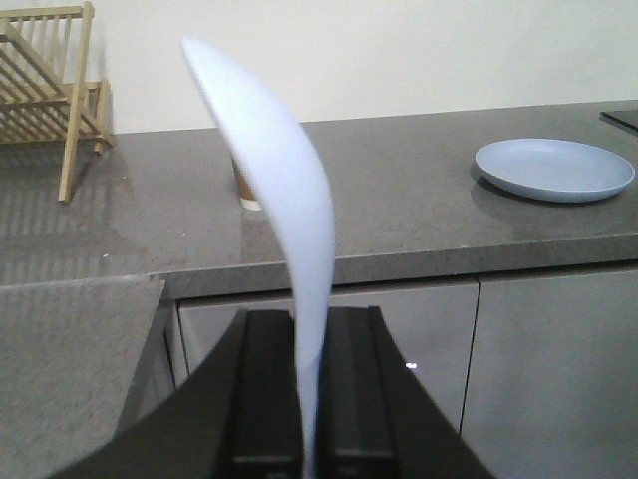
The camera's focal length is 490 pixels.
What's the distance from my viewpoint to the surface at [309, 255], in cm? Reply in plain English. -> From the lens, the surface at [309, 255] is about 10.3 cm away.
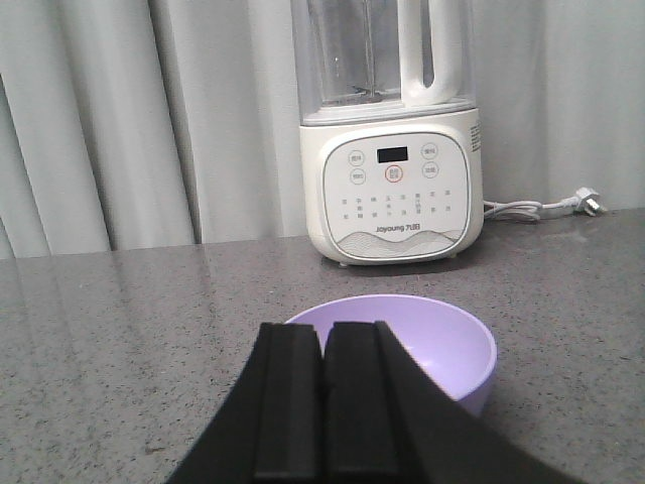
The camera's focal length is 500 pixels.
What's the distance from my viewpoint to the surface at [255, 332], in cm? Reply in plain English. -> From the lens, the surface at [255, 332] is about 44.8 cm away.
